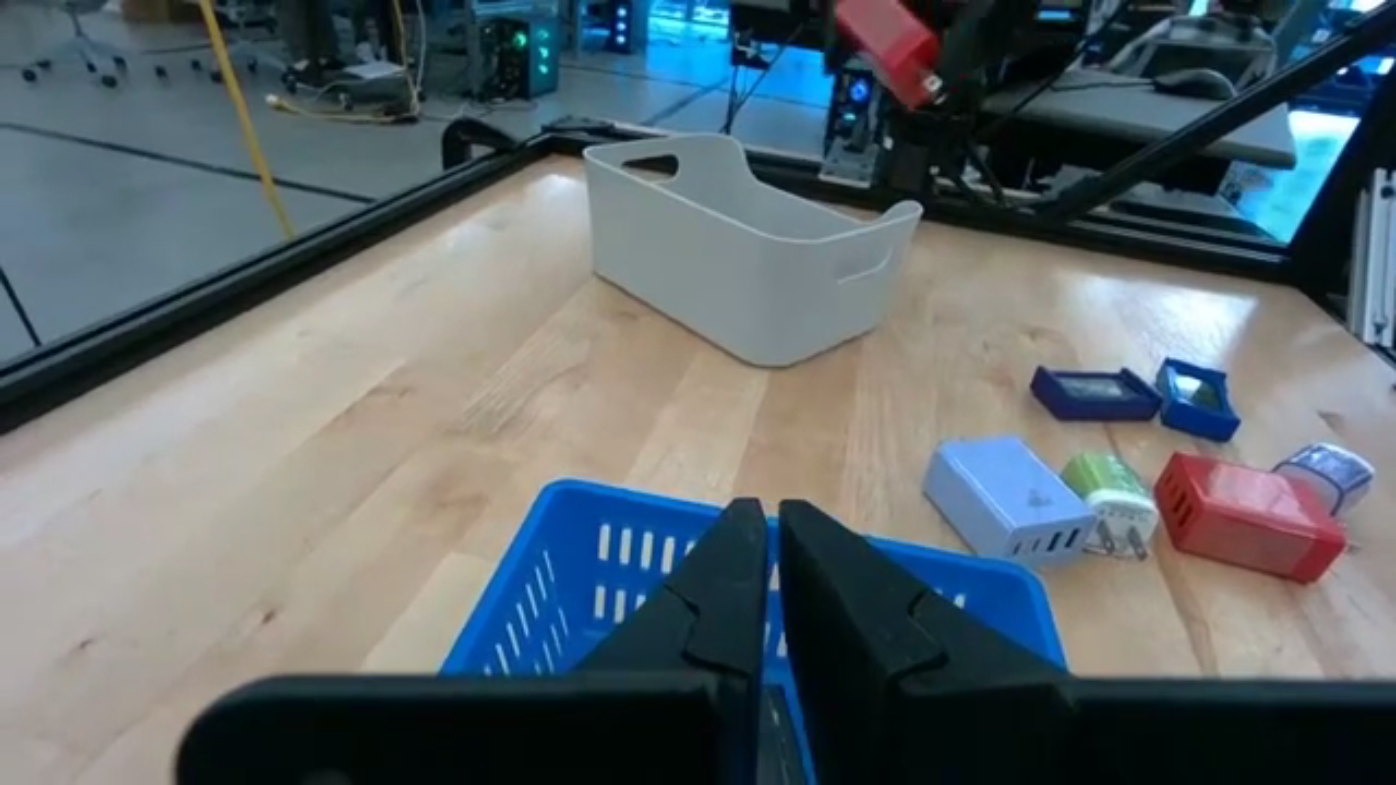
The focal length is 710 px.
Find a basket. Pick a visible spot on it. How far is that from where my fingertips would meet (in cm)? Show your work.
Where the fingertips would meet: pixel (769, 523), depth ≈ 11.0 cm
Basket: pixel (768, 271), depth ≈ 37.6 cm
Forward = object depth − fingertip depth = 37.6 − 11.0 = 26.6 cm
Right of the fingertips ≈ 2.5 cm
Down from the fingertips ≈ -8.7 cm
Distance = √(forward² + right² + down²) = √(26.6² + 2.5² + (-8.7)²) = 28.1 cm
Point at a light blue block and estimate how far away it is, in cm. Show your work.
Position in the image: (1019, 515)
Opposite edges: (947, 440), (1061, 561)
Size in the image = √((1061 − 947)² + (561 − 440)²) = 166 px
Physical size ≈ 6.9 cm
Distance from the camera = focal length × physical size / size in the image = 710 × 6.9 / 166 = 29.5 cm
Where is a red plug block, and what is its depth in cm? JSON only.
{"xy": [1248, 520], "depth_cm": 30.5}
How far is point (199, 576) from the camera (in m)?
0.26
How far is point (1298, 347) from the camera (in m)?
0.54
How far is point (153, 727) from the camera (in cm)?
20.9
